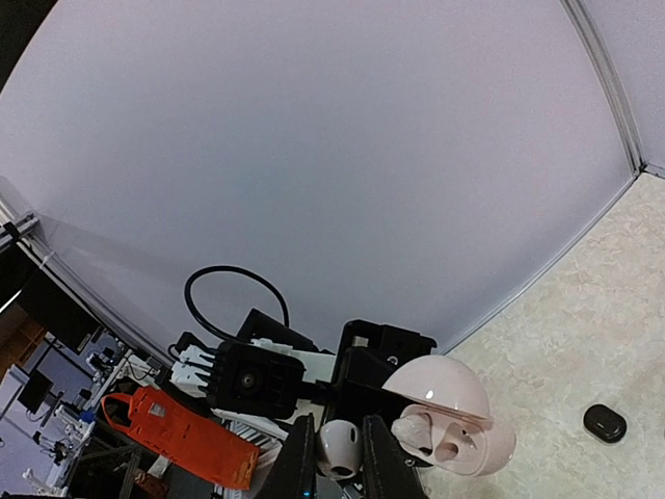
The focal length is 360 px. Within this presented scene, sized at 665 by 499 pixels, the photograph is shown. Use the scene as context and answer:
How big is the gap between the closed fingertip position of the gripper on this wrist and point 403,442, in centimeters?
4.0

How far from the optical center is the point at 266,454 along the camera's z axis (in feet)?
2.46

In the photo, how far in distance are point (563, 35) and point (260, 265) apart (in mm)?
684

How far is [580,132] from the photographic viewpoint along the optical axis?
0.54 m

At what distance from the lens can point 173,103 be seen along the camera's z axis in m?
0.45

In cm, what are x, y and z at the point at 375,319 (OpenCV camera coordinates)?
(7.6, 13.1, 63.9)

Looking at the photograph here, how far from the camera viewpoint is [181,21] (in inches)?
15.91

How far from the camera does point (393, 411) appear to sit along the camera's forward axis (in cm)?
19.3

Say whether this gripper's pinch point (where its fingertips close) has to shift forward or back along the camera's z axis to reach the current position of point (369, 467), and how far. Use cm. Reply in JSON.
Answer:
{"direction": "back", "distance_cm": 2.2}

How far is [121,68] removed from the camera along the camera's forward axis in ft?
1.37

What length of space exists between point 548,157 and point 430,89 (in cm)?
26.3

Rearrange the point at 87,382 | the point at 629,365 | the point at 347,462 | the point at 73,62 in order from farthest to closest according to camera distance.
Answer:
the point at 87,382, the point at 73,62, the point at 629,365, the point at 347,462

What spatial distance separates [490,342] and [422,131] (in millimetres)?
384

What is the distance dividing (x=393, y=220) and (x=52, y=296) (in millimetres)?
719

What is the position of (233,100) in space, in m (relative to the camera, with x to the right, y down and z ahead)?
(-0.144, -0.212, 0.465)

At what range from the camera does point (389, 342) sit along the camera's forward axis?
8.44 inches

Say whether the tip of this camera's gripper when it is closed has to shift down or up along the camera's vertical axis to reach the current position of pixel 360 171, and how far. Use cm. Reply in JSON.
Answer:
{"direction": "up", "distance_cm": 17.0}

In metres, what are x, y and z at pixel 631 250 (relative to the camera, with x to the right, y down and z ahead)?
(0.517, 0.003, 0.466)

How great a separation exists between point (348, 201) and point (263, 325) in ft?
1.02

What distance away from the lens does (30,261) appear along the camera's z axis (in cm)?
50.9

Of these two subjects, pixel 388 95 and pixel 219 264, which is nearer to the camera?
pixel 388 95

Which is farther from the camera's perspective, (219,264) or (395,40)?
(219,264)

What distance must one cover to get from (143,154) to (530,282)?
2.357ft

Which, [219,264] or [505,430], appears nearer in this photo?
[505,430]

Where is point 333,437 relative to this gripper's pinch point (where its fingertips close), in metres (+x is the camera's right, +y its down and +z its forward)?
(-0.001, -0.004, -0.010)

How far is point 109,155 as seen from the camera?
1.539ft

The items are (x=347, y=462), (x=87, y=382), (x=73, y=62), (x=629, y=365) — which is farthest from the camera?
(x=87, y=382)
